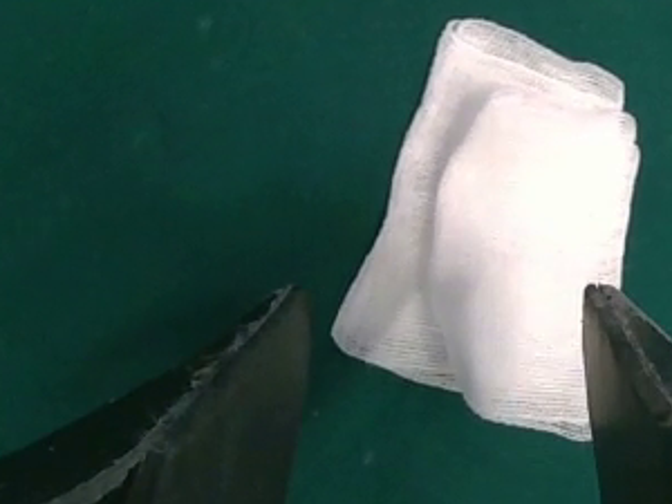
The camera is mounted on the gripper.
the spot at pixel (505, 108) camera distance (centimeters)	17.6
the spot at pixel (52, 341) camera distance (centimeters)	16.3
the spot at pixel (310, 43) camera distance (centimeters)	16.3
